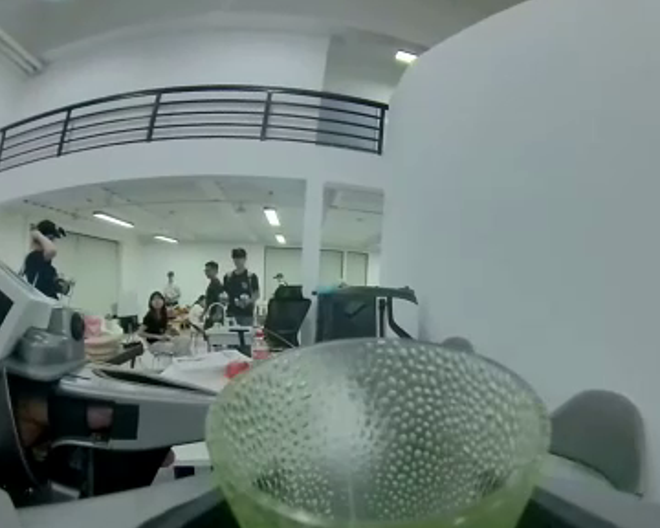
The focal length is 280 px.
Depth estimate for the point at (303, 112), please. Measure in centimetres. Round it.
366 centimetres, roughly.
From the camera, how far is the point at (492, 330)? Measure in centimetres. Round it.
Looks like 124 centimetres.
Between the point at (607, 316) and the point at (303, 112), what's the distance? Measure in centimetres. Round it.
Around 390 centimetres.
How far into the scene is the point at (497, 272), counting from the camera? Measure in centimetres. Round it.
Roughly 127 centimetres from the viewpoint.
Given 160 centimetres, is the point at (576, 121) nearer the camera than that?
Yes
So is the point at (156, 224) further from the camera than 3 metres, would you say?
Yes
